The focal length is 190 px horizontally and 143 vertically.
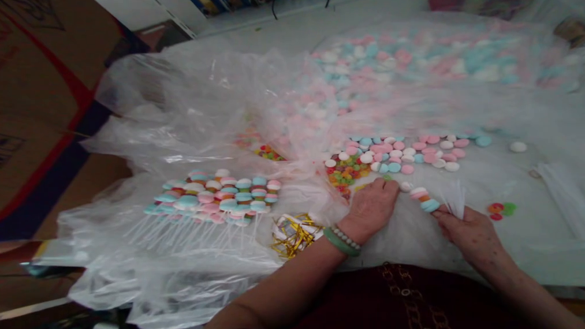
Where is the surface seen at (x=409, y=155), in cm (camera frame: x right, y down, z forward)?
(23.4, -2.6, 33.1)

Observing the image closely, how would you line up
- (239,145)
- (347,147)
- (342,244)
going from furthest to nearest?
(239,145) → (347,147) → (342,244)

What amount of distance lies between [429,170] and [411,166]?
0.04 m

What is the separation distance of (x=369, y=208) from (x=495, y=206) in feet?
0.71

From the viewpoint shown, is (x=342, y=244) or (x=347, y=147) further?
(x=347, y=147)

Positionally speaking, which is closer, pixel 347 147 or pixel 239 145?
pixel 347 147

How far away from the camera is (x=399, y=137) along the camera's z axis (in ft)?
1.17

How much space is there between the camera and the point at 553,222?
18.6 centimetres

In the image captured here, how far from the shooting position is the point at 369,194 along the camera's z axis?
0.933ft

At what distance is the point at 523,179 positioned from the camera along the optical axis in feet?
0.73

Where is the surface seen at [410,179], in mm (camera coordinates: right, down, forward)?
(230, 40, 320)

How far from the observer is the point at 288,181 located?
0.42 meters

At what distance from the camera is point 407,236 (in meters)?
0.27

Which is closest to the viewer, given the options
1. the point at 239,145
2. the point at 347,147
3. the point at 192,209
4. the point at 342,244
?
the point at 342,244

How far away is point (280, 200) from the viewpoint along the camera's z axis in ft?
1.38

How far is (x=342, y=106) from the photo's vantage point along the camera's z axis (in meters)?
0.35

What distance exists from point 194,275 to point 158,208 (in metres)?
0.18

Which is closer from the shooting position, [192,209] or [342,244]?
[342,244]

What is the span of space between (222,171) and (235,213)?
122 millimetres

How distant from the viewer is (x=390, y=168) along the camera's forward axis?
0.34 meters

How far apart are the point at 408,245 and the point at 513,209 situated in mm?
194

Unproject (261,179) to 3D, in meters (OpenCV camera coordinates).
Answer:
(-0.060, 0.042, 0.428)

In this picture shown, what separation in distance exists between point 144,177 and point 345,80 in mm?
497
